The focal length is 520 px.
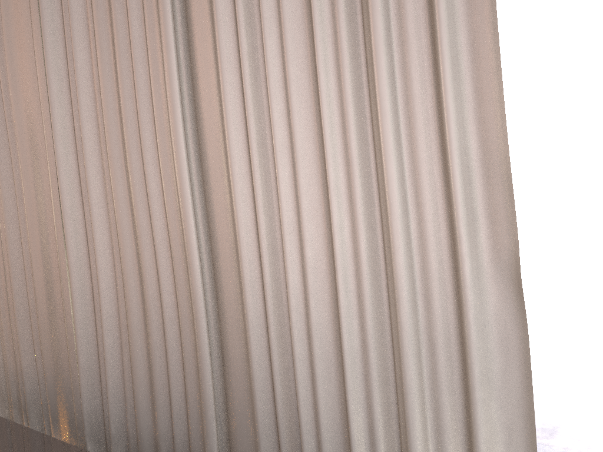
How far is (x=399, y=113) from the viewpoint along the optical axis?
849 millimetres

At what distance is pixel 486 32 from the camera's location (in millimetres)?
744

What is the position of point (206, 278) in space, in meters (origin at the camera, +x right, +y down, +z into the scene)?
(-0.21, 0.18, 1.17)

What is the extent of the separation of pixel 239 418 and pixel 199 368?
0.46ft

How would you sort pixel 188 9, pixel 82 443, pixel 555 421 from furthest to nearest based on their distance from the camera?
pixel 555 421 > pixel 82 443 > pixel 188 9

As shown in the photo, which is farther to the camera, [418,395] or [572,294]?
[572,294]

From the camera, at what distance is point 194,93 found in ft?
3.73

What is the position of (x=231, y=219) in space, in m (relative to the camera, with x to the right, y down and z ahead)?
(-0.15, 0.04, 1.09)

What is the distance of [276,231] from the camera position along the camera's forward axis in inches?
40.9

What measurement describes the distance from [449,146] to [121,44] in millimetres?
846

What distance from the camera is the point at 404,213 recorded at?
850mm

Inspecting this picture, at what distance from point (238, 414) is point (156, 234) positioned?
446 mm

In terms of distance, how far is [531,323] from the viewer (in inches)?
109

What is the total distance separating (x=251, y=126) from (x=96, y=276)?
0.68 m

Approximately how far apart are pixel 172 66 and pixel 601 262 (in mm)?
4098

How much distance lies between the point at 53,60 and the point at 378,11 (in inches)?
38.3

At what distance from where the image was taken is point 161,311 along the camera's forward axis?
4.13 ft

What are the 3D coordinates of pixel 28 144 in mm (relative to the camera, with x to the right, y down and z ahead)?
(-794, -162, 1518)

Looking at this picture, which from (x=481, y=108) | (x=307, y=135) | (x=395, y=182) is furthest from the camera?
(x=307, y=135)

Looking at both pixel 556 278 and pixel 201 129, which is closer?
pixel 201 129

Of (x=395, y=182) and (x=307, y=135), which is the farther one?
(x=307, y=135)

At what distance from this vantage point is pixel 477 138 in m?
0.78

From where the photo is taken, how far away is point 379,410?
92cm
